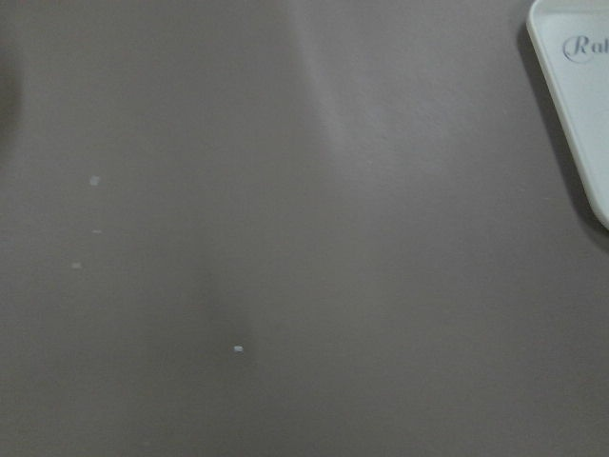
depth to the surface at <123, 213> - 0.29 meters
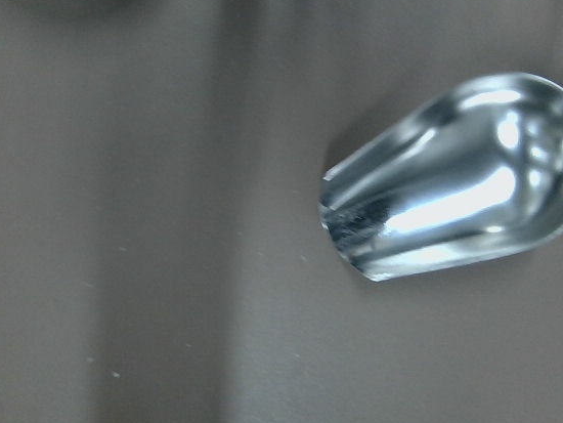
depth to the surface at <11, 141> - 0.30 meters
